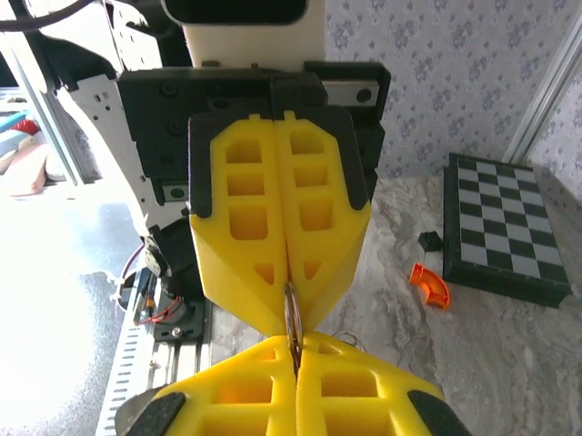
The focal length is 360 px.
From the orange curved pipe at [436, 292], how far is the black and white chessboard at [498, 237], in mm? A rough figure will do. Approx. 168 mm.
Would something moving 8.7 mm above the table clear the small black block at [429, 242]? No.
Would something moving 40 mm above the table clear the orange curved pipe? Yes.
